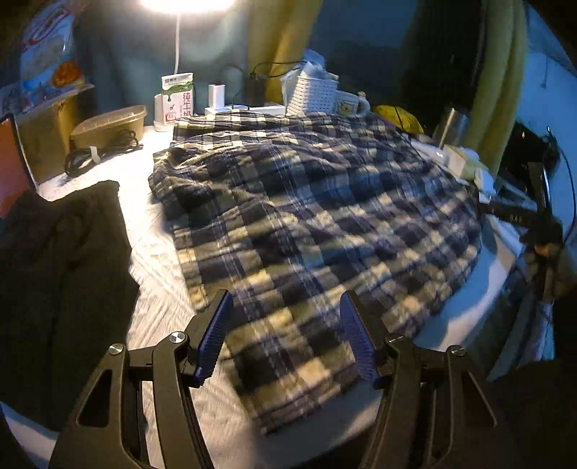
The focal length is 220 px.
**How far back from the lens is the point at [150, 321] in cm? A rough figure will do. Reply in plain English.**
Somewhere near 13 cm.

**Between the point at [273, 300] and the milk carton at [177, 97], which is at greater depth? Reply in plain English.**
My answer is the milk carton at [177, 97].

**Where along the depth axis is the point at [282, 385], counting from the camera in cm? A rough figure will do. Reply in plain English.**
11 cm or so.

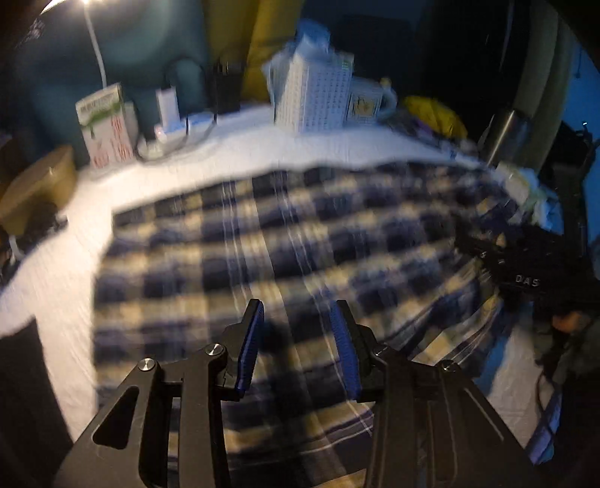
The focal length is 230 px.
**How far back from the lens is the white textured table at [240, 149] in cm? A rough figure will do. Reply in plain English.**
Somewhere near 28 cm.

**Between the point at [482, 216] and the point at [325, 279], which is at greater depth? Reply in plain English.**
My answer is the point at [482, 216].

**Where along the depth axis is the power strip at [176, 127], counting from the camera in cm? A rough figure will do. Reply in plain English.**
27 cm or so.

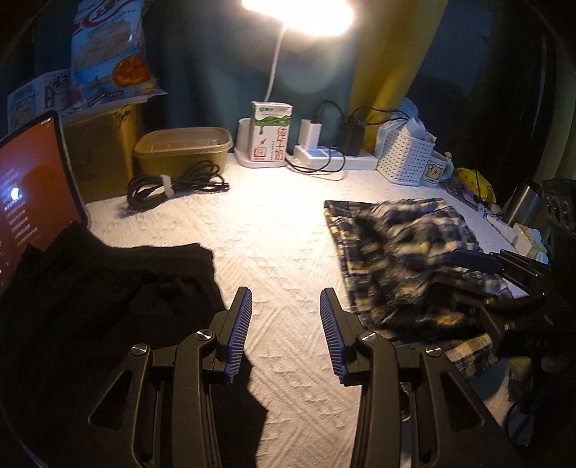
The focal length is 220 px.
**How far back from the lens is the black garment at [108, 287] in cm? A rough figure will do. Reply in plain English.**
Somewhere near 15 cm.

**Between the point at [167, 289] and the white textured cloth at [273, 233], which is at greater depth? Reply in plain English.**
My answer is the white textured cloth at [273, 233].

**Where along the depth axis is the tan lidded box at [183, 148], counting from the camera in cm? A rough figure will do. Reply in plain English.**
29 cm or so.

